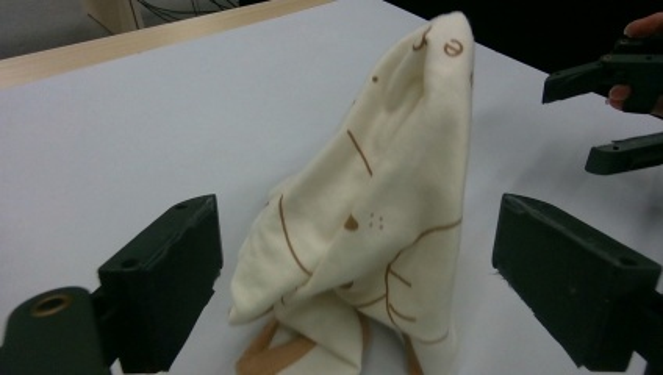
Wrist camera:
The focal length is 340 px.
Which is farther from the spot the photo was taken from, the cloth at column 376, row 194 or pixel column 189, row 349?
Pixel column 189, row 349 is further away.
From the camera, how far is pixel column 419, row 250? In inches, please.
Roughly 5.7 inches.
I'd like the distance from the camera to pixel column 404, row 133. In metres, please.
That's 0.131 metres.
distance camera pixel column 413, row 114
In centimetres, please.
The depth is 13.0 centimetres.
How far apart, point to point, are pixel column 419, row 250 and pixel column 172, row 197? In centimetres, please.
About 18.5 centimetres.
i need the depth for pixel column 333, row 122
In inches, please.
Close to 13.1 inches.
